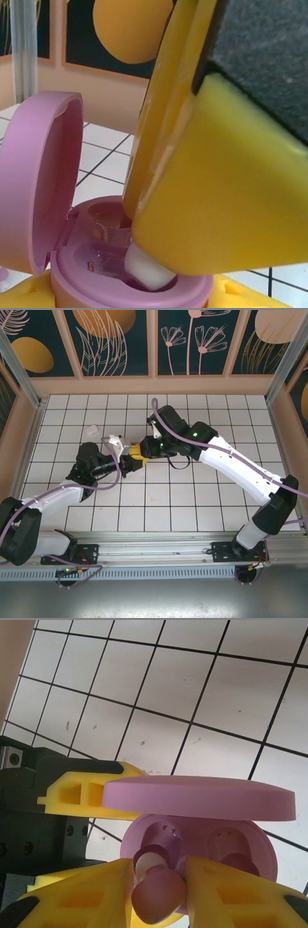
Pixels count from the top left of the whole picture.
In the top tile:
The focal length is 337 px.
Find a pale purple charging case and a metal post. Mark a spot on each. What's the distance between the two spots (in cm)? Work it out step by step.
Pale purple charging case: at (131, 307), depth ≈ 6.5 cm
Metal post: at (22, 35), depth ≈ 76.9 cm
Difference across the image ≈ 41.2 cm
Depth difference = 76.9 - 6.5 = 70.4 cm
Distance = sqrt(difference across the image^2 + depth difference^2) = sqrt(41.2^2 + 70.4^2) = 81.6 cm
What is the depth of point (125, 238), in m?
0.091
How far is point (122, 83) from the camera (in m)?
0.756
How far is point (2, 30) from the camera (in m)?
0.730
